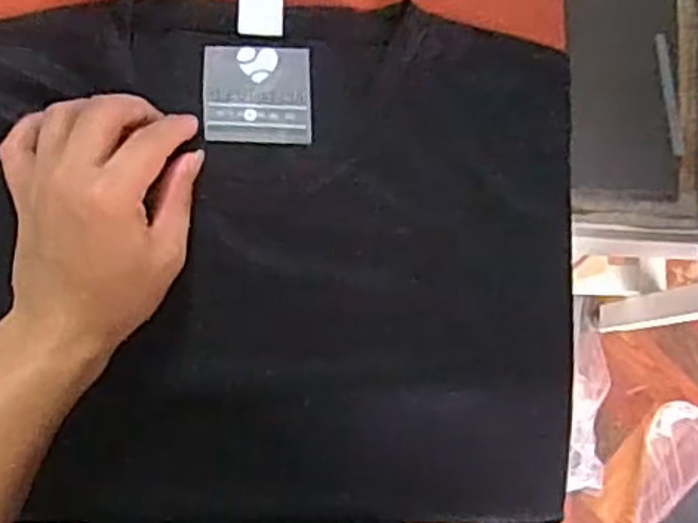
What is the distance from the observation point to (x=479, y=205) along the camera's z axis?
0.523 m

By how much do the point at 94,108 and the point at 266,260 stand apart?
0.138 metres

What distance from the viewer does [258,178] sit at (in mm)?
502

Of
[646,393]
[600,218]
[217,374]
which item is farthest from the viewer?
[646,393]

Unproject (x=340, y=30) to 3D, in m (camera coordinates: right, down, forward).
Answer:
(-0.006, -0.139, 0.514)

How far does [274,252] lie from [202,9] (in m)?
0.152

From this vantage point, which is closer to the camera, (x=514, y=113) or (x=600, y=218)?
(x=514, y=113)

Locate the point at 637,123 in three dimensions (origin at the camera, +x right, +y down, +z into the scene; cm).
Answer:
(21.5, -10.3, 65.6)

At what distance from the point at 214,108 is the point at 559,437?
0.287 metres

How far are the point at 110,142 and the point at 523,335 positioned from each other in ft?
0.888

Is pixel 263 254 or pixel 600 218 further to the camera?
pixel 600 218

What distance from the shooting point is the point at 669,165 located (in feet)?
2.156

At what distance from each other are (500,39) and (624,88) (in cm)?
16.8

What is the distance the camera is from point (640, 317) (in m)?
1.332

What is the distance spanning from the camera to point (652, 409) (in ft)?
5.086

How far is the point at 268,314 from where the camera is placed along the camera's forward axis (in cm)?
50.7

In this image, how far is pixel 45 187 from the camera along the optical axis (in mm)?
419

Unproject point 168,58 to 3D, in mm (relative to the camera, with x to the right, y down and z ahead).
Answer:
(-108, -120, 496)

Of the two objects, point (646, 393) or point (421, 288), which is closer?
point (421, 288)

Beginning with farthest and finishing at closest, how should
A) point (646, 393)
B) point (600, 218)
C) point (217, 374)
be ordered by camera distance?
point (646, 393)
point (600, 218)
point (217, 374)

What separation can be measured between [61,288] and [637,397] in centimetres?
136.5

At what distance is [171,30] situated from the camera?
1.639 feet

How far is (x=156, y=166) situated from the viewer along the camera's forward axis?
1.420ft
